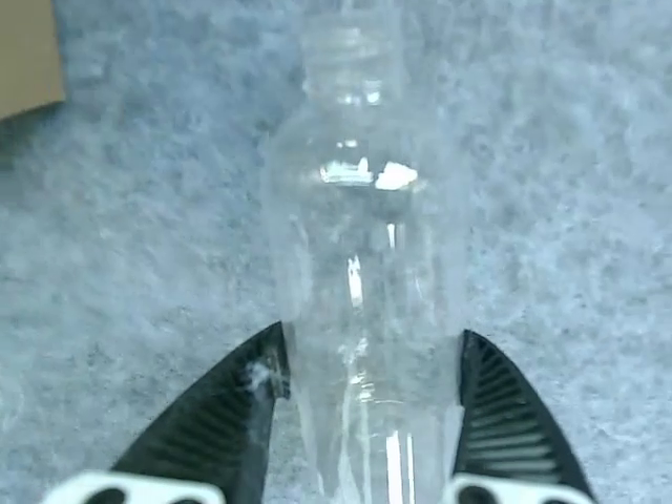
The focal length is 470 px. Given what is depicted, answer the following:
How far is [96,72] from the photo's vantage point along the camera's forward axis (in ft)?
0.376

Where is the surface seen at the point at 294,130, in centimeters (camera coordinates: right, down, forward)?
(-1.3, -3.1, 11.9)

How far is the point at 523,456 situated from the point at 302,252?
72mm

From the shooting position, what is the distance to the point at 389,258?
0.127 meters

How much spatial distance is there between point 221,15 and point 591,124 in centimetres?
9.1

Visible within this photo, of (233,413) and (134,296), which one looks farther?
(134,296)

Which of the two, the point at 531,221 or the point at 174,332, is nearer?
the point at 531,221

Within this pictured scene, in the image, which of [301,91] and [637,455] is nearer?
[301,91]

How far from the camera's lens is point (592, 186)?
12.2 cm

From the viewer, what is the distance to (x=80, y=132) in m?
0.121

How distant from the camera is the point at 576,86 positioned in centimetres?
11.1

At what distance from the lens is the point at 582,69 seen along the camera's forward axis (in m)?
0.110

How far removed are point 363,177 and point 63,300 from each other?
3.91 inches

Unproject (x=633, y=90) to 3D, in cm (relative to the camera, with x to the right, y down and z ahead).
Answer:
(6.7, -3.8, 11.1)

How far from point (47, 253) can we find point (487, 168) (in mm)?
125

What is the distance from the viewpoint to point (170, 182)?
12.6 cm

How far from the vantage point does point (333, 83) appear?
113mm
